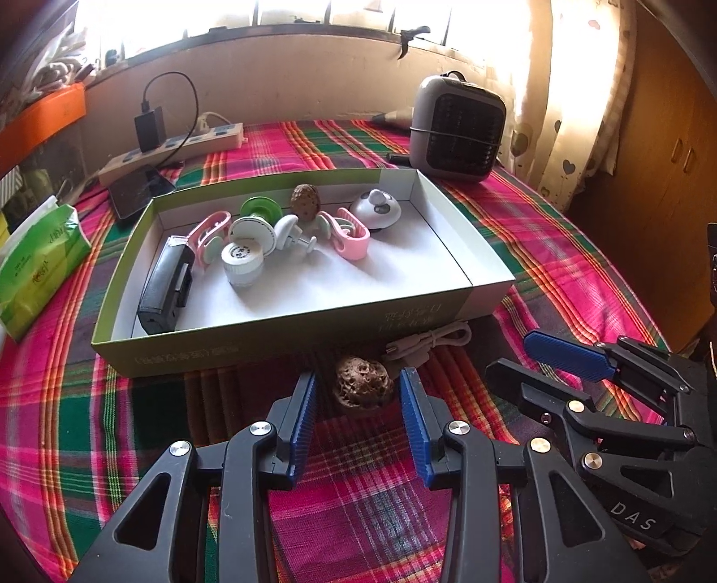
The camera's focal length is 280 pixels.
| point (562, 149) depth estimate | 0.58 metres |
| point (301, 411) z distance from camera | 0.09 metres |
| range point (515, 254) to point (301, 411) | 0.24 metres |
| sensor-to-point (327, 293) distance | 0.17 metres |
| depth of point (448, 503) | 0.10 metres |
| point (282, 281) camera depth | 0.17 metres |
